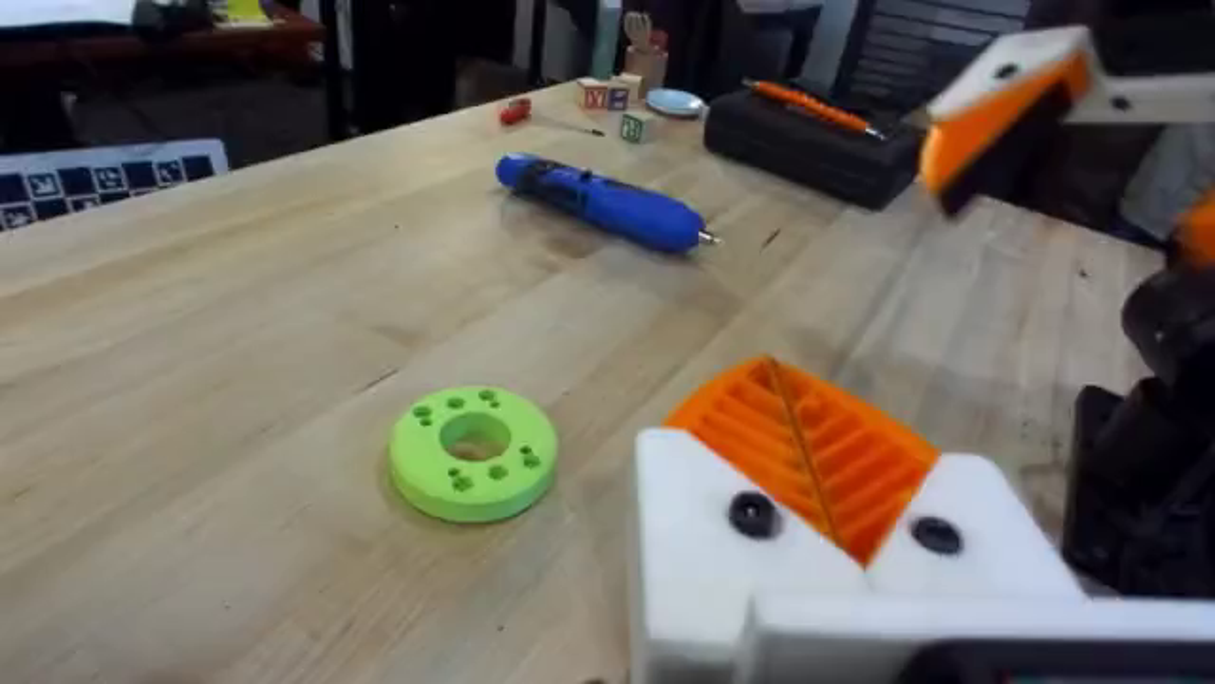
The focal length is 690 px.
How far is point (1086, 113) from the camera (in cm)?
30.3
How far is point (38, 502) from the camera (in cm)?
32.6
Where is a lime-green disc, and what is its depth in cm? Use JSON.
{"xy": [471, 453], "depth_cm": 38.4}
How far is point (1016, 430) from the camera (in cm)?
48.1
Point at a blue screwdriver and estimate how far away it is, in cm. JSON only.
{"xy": [598, 198], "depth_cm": 61.5}
